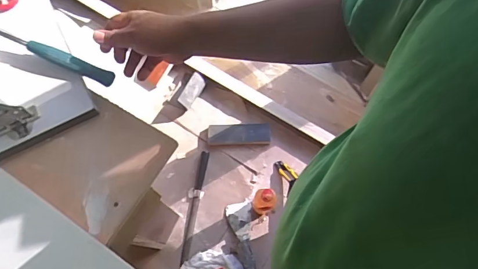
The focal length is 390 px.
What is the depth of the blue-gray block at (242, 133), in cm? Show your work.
Endpoints: (207, 135), (270, 133)
Actual span ≈ 17.9 cm
Span in the image = √((270 − 207)² + (135 − 133)²) = 63 px
Distance = focal length × actual span ÷ span in the image = 390 × 17.9 ÷ 63 = 110.8 cm
